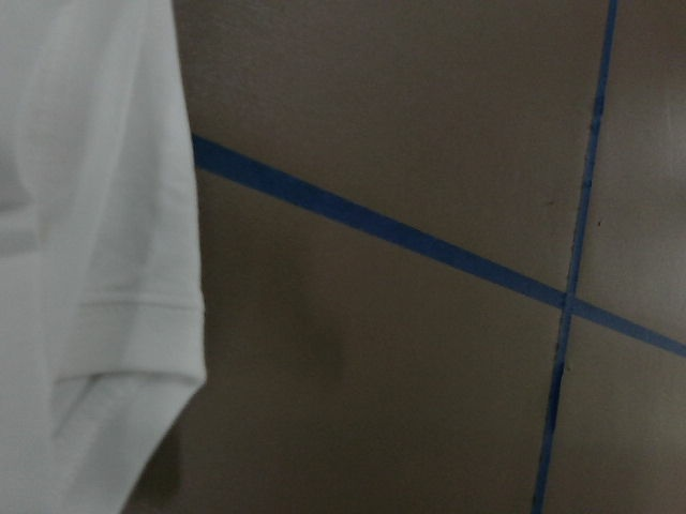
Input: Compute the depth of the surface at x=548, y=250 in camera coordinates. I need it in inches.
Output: 11.0 in
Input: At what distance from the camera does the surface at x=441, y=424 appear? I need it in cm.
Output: 22.6 cm
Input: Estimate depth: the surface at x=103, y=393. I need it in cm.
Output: 13.9 cm
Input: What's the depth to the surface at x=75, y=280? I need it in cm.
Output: 13.4 cm
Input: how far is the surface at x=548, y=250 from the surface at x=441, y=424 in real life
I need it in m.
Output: 0.120 m
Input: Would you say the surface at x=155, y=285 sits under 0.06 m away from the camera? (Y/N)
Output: N
